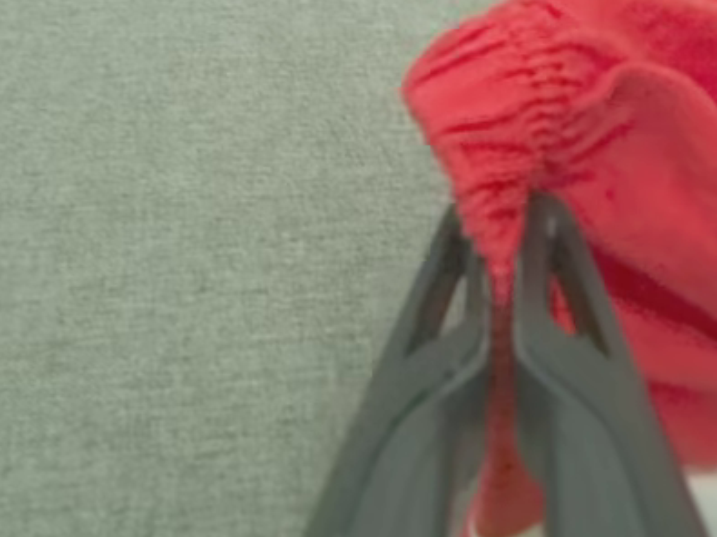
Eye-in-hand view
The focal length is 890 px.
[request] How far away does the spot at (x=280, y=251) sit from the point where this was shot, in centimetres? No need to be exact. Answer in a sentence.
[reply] In camera coordinates, the spot at (x=280, y=251) has a depth of 21 centimetres.
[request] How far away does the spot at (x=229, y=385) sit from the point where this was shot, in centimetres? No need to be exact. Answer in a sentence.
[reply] In camera coordinates, the spot at (x=229, y=385) has a depth of 19 centimetres.
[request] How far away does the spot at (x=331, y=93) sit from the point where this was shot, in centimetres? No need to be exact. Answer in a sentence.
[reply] In camera coordinates, the spot at (x=331, y=93) has a depth of 25 centimetres.
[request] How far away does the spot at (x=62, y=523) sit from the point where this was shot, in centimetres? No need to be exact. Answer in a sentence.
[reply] In camera coordinates, the spot at (x=62, y=523) has a depth of 17 centimetres.
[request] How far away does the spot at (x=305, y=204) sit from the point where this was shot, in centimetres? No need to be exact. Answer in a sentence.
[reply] In camera coordinates, the spot at (x=305, y=204) has a depth of 22 centimetres.
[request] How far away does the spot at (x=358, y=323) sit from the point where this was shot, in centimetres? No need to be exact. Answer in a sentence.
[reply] In camera coordinates, the spot at (x=358, y=323) has a depth of 19 centimetres.
